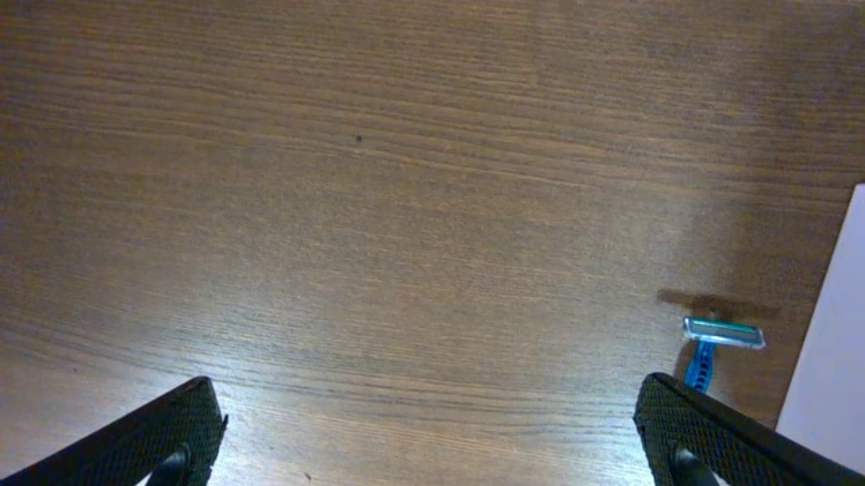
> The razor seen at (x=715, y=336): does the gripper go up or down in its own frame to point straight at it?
Down.
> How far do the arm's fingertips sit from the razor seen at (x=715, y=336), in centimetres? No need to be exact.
22 cm.
